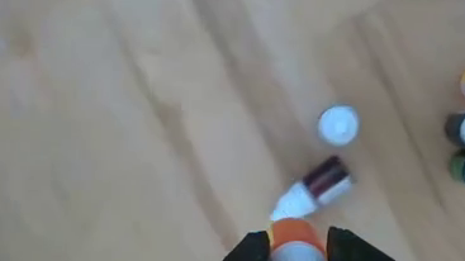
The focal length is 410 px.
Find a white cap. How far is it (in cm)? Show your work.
Location: (338, 122)
Endpoints: (338, 105), (338, 146)
Span in the image = 146 - 105 = 41 px
Physical span ~ 1.8 cm
Depth = focal length * physical span / span in the image = 410 * 1.8 / 41 = 18.0 cm
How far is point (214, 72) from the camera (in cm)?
22.5
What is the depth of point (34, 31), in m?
0.24
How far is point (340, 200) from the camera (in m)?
0.22
